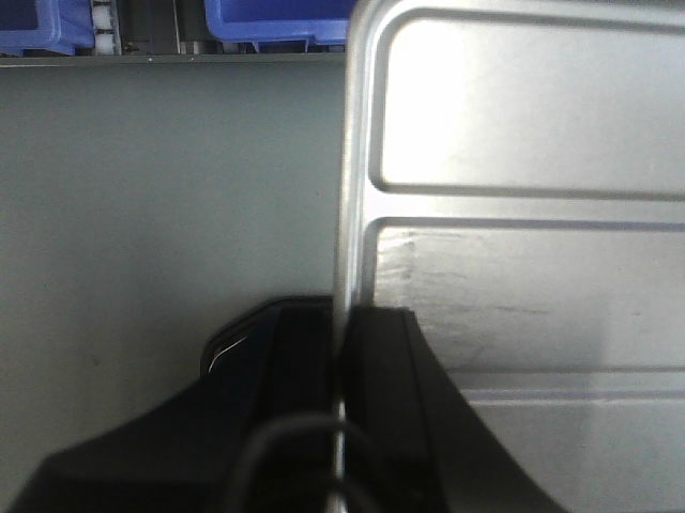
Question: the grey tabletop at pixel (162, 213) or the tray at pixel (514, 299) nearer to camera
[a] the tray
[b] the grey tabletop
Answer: [a] the tray

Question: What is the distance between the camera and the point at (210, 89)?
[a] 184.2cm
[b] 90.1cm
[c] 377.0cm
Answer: [b] 90.1cm

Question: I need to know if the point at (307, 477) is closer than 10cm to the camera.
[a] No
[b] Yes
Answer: [b] Yes

